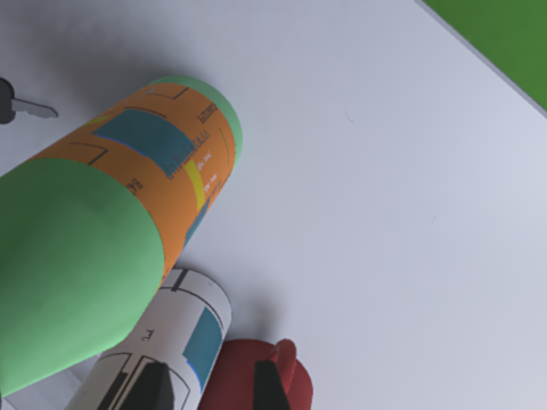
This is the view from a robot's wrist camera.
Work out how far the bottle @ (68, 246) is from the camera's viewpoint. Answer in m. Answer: About 0.133 m.
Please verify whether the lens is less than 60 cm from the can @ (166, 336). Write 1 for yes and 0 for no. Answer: 1
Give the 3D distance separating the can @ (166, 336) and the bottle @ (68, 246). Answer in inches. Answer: Best guess: 4.9 in.
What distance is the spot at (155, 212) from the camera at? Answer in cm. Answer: Estimated at 16.1 cm.
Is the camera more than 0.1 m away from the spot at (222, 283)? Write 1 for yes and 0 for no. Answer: 1
